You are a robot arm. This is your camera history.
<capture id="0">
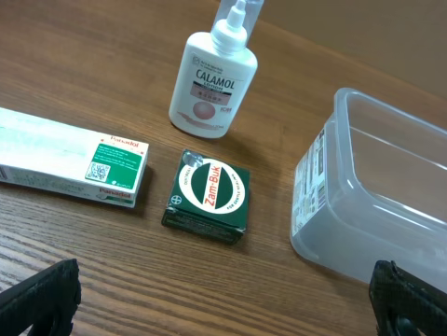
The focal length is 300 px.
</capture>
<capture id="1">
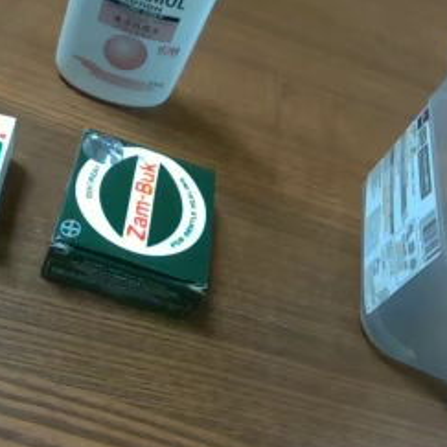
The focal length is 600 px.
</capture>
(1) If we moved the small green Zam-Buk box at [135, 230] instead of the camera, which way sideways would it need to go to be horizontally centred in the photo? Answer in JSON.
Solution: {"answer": "right"}
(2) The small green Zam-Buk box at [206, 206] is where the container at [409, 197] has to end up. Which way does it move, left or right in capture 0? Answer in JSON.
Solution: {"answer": "left"}
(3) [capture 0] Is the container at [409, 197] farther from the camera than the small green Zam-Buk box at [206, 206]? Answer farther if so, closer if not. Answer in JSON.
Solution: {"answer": "farther"}
